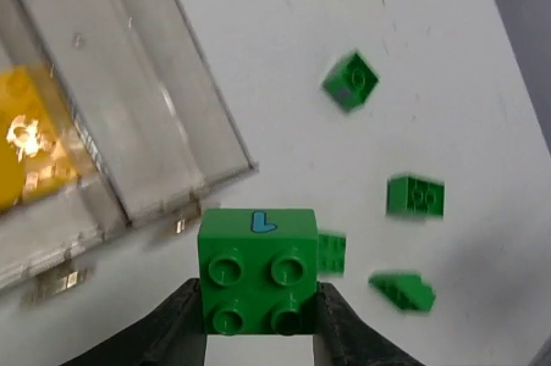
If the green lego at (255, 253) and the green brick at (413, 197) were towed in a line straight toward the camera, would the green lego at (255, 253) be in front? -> yes
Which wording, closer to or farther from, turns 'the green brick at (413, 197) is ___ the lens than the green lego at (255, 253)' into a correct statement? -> farther from
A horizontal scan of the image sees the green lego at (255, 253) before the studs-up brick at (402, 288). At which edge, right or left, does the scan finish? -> right
